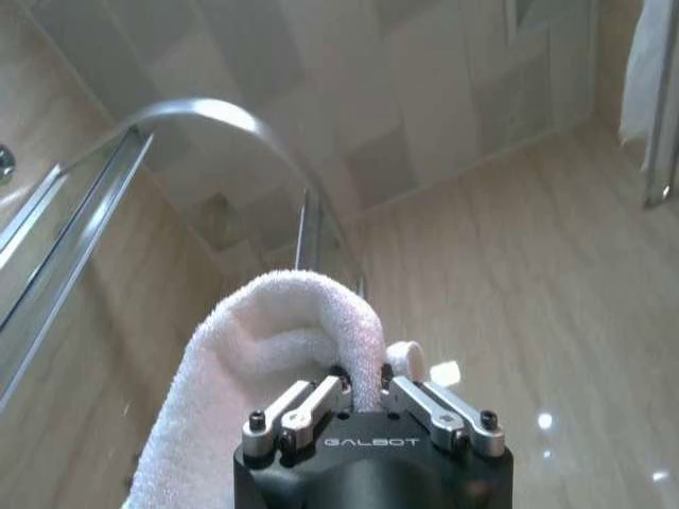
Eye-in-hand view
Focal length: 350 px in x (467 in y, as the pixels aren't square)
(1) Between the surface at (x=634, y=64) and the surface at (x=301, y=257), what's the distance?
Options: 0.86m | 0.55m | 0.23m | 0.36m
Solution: 0.86m
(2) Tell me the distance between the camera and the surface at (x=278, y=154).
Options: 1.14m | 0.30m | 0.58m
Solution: 1.14m
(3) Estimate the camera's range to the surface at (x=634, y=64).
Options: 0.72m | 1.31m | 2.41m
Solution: 0.72m
